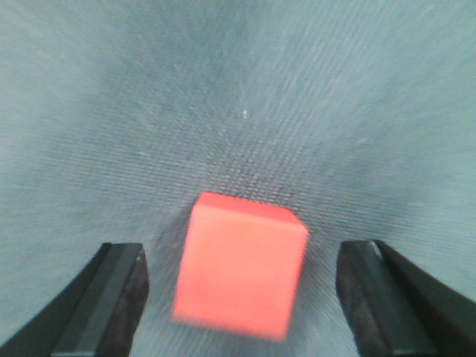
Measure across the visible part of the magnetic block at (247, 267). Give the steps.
True span ≈ 4.3 cm
Edge pixels: (182, 254), (298, 278)
Span in the image = √((298 − 182)² + (278 − 254)²) = 118 px
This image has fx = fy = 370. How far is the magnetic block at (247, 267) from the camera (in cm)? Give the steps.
Distance = focal length × true span / span in the image = 370 × 4.3 / 118 = 13.5 cm
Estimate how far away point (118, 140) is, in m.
0.166
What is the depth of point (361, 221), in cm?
17.1
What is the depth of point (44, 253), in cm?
16.6
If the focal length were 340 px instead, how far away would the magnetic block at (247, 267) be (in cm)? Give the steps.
Distance = focal length × true span / span in the image = 340 × 4.3 / 118 = 12.4 cm
